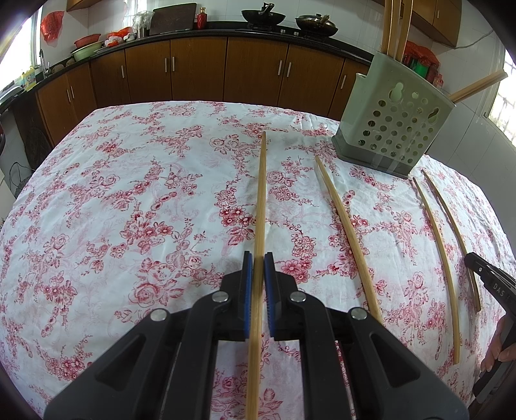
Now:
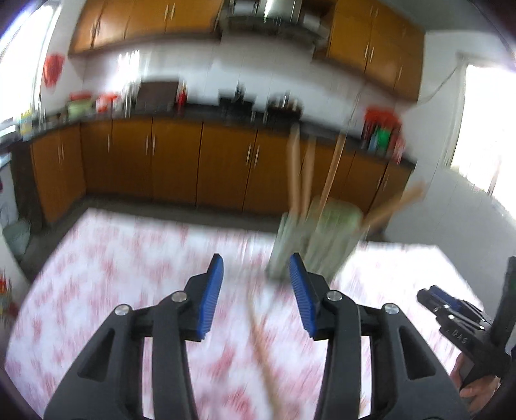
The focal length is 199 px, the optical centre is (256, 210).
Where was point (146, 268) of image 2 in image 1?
[164, 136]
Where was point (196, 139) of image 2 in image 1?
[221, 53]
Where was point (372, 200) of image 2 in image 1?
hidden
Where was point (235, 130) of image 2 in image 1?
[264, 42]
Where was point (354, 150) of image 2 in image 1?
hidden
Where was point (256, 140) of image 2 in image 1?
[288, 53]
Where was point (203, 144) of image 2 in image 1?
[229, 58]
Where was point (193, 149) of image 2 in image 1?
[217, 63]
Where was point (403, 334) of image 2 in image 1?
on the gripper
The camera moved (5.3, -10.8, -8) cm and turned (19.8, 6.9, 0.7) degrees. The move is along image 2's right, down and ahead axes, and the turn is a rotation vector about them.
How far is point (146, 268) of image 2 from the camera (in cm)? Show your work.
Match in image 1: (164, 136)
Lens distortion: too large to triangulate
Depth: about 28.1 cm
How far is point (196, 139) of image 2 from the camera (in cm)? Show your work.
Match in image 1: (221, 53)
Lens distortion: too large to triangulate
Depth: about 117.4 cm
